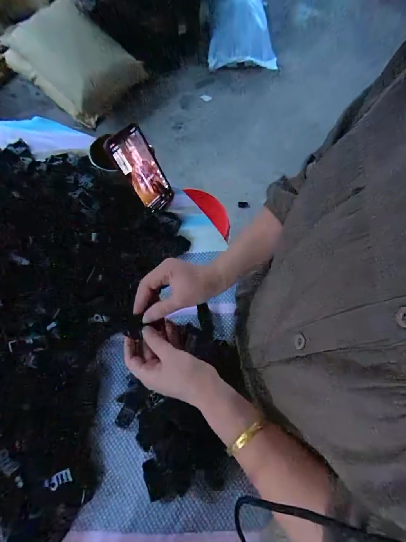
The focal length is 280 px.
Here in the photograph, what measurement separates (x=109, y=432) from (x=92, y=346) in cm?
12.8

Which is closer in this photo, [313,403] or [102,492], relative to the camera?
[313,403]

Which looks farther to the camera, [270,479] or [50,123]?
[50,123]

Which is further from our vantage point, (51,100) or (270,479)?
(51,100)

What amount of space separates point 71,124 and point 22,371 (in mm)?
2008

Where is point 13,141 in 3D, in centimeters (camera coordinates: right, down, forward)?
(-42.8, -29.2, 63.3)

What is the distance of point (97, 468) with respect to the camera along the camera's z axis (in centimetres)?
40.6

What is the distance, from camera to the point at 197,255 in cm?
55.4

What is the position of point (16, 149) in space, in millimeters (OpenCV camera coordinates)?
(-405, -265, 610)

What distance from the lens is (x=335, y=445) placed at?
0.623ft

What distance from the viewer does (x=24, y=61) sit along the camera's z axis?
1.63 m

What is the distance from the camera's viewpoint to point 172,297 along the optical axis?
0.35 m

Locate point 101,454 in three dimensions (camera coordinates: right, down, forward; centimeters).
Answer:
(-14.8, 26.7, 41.3)

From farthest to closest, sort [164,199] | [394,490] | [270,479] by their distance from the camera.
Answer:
[164,199]
[270,479]
[394,490]

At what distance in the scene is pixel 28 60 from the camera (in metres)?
1.65

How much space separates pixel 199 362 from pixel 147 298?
0.10 meters

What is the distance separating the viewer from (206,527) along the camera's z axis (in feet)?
1.29

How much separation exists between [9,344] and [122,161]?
340mm

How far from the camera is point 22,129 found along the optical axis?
2.161 ft

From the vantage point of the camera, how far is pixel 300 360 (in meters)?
0.23

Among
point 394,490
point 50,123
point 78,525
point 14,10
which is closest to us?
point 394,490

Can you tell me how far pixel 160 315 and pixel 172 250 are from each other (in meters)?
0.22

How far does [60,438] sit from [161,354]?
0.21 meters
